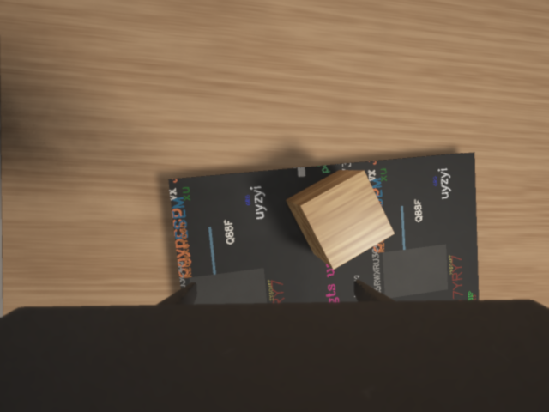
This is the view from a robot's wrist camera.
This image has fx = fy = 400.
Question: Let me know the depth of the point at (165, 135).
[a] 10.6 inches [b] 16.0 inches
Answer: a

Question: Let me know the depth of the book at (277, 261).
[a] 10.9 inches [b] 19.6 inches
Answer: a

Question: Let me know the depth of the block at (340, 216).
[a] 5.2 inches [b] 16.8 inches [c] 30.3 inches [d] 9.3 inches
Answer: d

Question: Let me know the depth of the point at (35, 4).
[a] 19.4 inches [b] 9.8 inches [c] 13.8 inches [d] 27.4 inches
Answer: b

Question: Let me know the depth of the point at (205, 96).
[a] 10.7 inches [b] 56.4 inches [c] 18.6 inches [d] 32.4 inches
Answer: a

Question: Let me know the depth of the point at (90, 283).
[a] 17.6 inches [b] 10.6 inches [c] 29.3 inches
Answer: b

